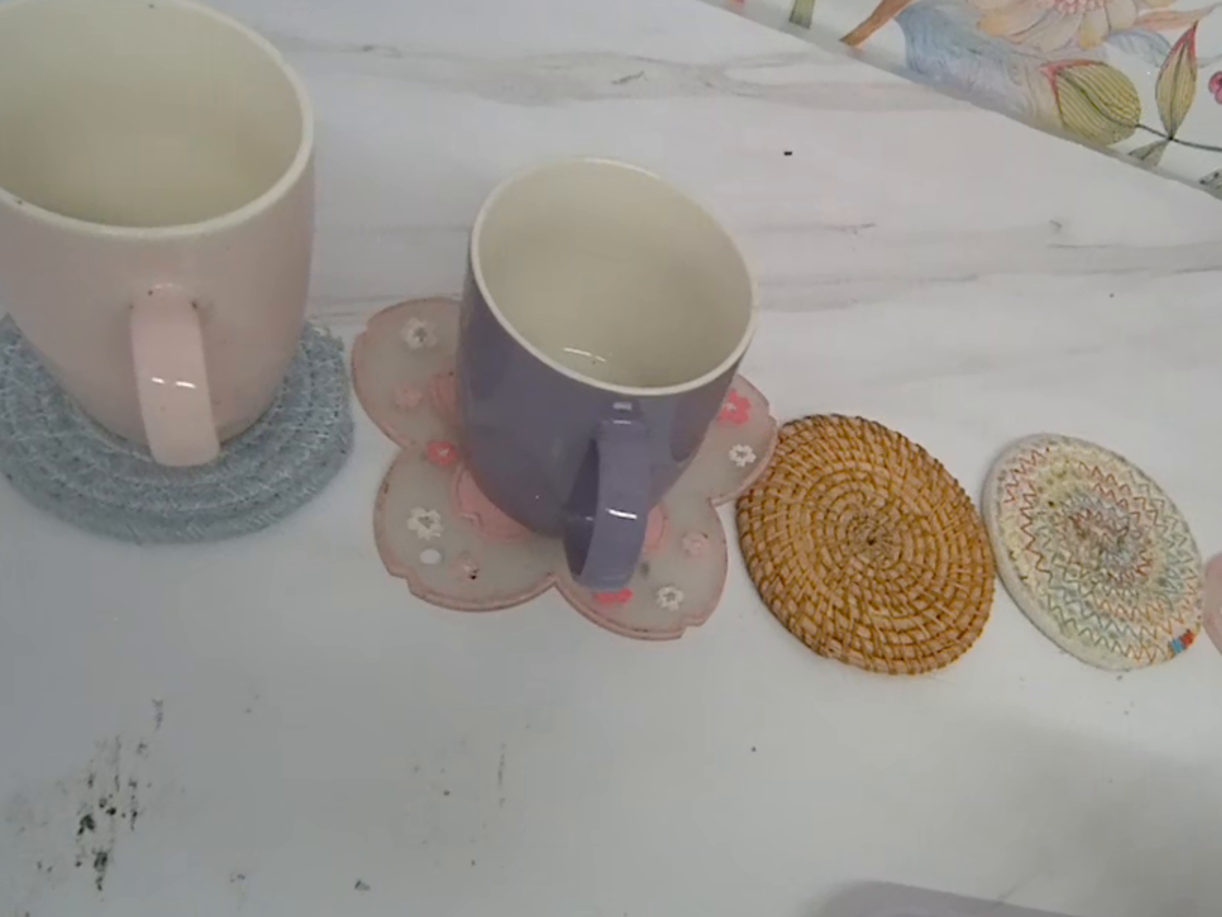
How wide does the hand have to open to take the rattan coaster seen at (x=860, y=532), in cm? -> 10.0 centimetres.
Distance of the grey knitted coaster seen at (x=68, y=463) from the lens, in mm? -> 302 millimetres.
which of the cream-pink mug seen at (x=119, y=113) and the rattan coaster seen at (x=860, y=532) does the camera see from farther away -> The rattan coaster.
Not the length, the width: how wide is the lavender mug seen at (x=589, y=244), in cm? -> 7.6 centimetres.
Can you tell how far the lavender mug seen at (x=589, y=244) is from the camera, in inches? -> 13.1 inches.
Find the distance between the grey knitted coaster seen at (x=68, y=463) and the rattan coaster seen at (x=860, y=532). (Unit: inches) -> 10.3 inches.
